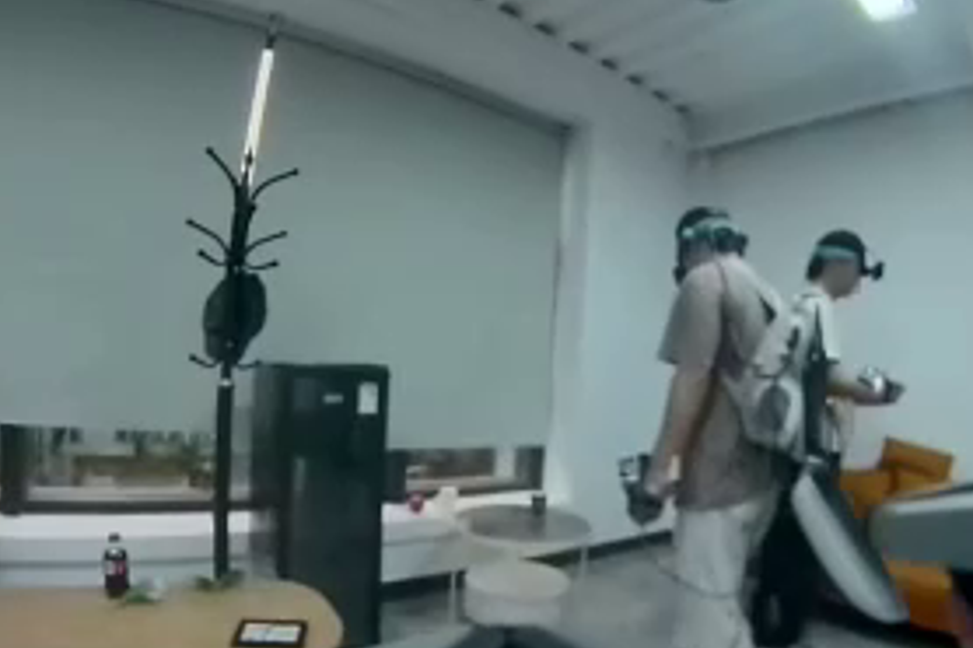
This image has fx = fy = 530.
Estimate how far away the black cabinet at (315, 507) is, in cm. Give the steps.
Actual size ≈ 37.7 cm
Edges: (267, 507), (383, 507)
Apparent size = 383 - 267 = 116 px
Distance = focal length · actual size / apparent size = 530 · 37.7 / 116 = 172.2 cm
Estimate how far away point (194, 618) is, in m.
1.02
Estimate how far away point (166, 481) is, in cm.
195.3
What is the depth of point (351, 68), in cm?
215.9
